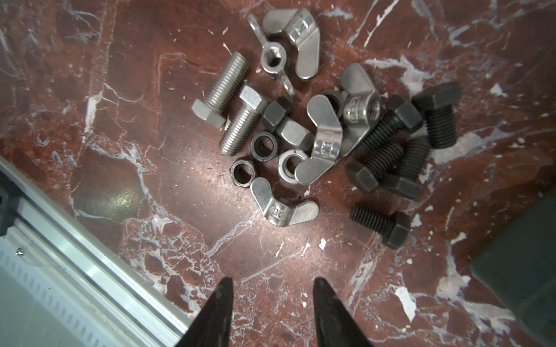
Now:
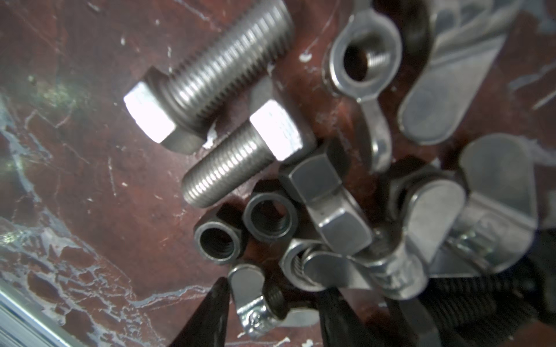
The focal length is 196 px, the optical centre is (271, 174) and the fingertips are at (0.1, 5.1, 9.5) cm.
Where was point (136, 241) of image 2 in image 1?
[202, 203]
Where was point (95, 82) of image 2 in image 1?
[173, 120]
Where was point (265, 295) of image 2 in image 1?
[276, 197]
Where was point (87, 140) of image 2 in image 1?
[172, 151]
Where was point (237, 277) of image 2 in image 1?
[254, 184]
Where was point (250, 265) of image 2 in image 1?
[260, 177]
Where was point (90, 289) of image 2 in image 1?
[180, 252]
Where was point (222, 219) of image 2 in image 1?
[242, 159]
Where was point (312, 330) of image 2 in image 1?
[320, 229]
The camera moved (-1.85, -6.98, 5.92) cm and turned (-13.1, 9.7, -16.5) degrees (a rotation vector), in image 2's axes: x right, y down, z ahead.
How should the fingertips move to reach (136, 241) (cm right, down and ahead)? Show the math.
Same point in image 1: (202, 203)
Lens distortion: small
With the camera's turn undone = (202, 203) rotated by (13.1, -9.7, 16.5) degrees = (163, 131)
Disparity in y = 131 - 241 = -110 px
Pixels from centre = 131 - 174 = -43 px
Depth = (focal length * move down - pixels from centre * move ahead) / disparity = (196 * (-6.98) - (-43) * 5.92) / (-110) = (-1368.08 - (-254.56)) / (-110) = -1113.52 / (-110) = 10.1 cm
Right of the camera: about -7.0 cm
Down from the camera: about 3.3 cm
Offset = (right, down, depth) - fingertips = (-7.0, 3.3, 10.1) - (0.1, 5.1, 9.5) = (-7.1, -1.8, 0.6) cm
Between the fingers? no
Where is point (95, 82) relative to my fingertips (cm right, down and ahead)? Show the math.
Same point in image 1: (173, 120)
Lens distortion: small
With the camera's turn undone = (173, 120) rotated by (13.1, -9.7, 16.5) degrees = (144, 20)
Disparity in y = 20 - 82 = -62 px
Pixels from centre = 20 - 174 = -154 px
Depth = (focal length * move down - pixels from centre * move ahead) / disparity = (196 * (-6.98) - (-154) * 5.92) / (-62) = (-1368.08 - (-911.68)) / (-62) = -456.4 / (-62) = 7.4 cm
Right of the camera: about -6.7 cm
Down from the camera: about -3.2 cm
Offset = (right, down, depth) - fingertips = (-6.7, -3.2, 7.4) - (0.1, 5.1, 9.5) = (-6.8, -8.3, -2.1) cm
Between the fingers? no
